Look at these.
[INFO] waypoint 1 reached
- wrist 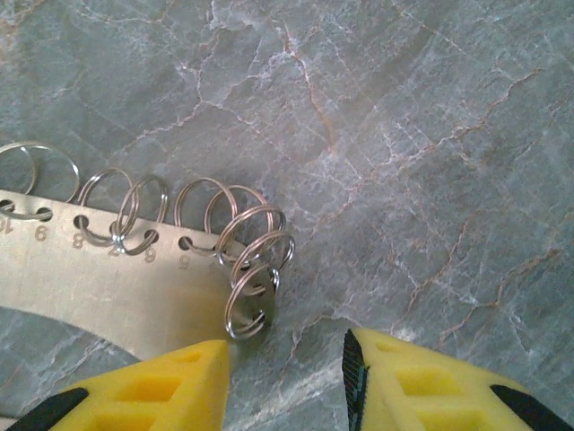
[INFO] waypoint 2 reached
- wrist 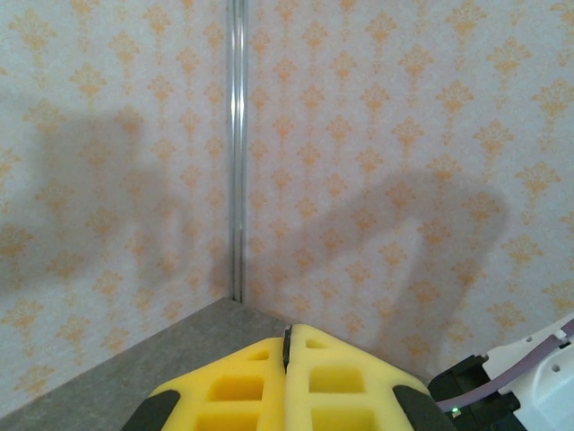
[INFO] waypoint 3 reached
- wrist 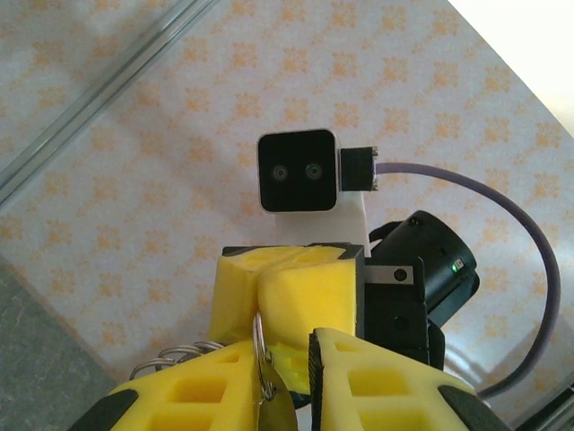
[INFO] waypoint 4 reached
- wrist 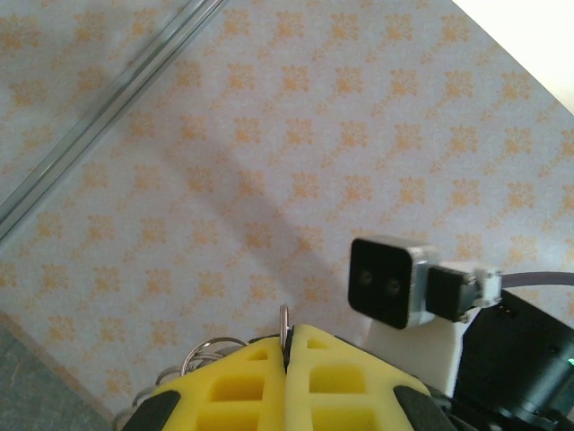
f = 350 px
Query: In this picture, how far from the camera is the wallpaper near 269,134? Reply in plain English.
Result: The wallpaper near 269,134 lies at roughly 62.3 centimeters from the camera.
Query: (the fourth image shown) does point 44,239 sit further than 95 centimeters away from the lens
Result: no
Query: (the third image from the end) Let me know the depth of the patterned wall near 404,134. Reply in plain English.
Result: The depth at the patterned wall near 404,134 is 66.6 centimeters.
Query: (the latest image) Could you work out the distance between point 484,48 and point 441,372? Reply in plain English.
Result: The real-world distance between point 484,48 and point 441,372 is approximately 62.8 centimeters.
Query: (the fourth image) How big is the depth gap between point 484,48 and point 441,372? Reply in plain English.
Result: The additional distance from the camera to point 484,48, beyond point 441,372, is 43.4 centimeters.
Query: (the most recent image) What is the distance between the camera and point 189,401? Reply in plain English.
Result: Point 189,401 lies at roughly 6.1 centimeters from the camera.
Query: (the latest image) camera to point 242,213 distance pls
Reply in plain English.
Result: The distance between the lens and point 242,213 is 63.0 centimeters.
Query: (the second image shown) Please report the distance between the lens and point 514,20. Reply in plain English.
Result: By my estimate, point 514,20 is 53.6 centimeters from the camera.
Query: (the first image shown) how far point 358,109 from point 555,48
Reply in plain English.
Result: The straight-line distance between point 358,109 and point 555,48 is 7.7 centimeters.
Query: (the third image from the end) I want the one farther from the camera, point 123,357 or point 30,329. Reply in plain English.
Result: Looking at point 123,357 and point 30,329, the one further back is point 123,357.
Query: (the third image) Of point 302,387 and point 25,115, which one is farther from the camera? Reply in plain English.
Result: For point 25,115 versus point 302,387, the deeper object is point 25,115.
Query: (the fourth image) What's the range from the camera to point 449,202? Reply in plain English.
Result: The range from the camera to point 449,202 is 61.9 centimeters.
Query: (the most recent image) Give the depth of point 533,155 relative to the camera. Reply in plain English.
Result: Seen from the camera, point 533,155 lies at a depth of 60.7 centimeters.
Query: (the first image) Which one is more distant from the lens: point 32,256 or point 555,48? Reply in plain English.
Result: Checking point 32,256 against point 555,48, the farther from the camera turns out to be point 555,48.
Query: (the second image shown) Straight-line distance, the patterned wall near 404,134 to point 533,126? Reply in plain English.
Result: The patterned wall near 404,134 and point 533,126 are 20.2 centimeters apart.
